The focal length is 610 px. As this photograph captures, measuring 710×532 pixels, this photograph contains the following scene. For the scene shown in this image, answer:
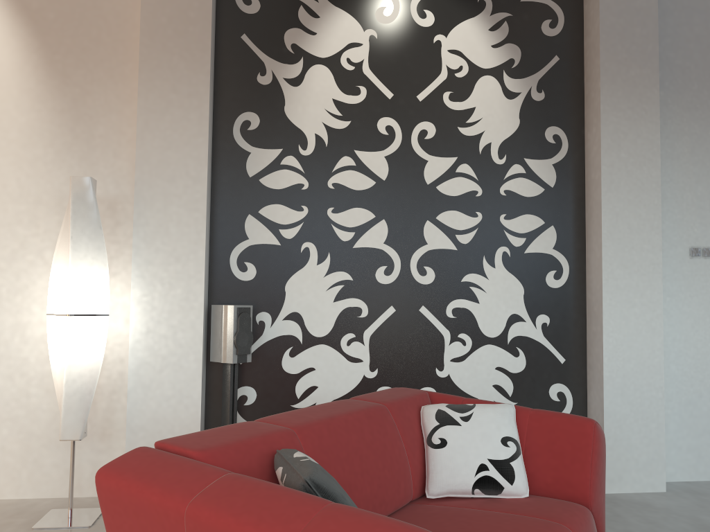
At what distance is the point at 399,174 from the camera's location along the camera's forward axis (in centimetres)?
387

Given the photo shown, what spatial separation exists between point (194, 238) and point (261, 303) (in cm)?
56

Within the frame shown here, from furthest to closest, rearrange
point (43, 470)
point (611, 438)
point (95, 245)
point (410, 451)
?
1. point (611, 438)
2. point (43, 470)
3. point (95, 245)
4. point (410, 451)

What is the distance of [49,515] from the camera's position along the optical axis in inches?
126

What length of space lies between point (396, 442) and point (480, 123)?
234cm

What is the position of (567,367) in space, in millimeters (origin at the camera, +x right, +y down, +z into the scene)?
(1363, 651, 3944)

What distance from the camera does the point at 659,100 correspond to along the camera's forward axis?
3.91 m

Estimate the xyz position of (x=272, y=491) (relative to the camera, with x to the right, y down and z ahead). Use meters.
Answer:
(-0.19, 0.52, 1.41)

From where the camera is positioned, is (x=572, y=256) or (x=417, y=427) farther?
(x=572, y=256)

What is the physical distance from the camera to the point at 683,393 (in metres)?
4.03

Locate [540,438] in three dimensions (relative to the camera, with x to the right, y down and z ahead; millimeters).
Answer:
(757, 703, 2509)

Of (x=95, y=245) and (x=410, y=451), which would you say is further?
(x=95, y=245)

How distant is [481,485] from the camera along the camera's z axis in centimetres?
236

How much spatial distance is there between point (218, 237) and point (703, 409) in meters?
3.33

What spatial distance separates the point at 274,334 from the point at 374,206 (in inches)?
39.5

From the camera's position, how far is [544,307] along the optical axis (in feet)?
12.9

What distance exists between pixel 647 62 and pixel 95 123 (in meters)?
3.44

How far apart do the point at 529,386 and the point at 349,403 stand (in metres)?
1.86

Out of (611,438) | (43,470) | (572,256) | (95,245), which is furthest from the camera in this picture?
(572,256)

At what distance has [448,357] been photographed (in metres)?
3.85

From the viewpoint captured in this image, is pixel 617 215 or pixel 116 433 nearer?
pixel 116 433

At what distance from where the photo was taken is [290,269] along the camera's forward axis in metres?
3.75

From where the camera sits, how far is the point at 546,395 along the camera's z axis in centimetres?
392
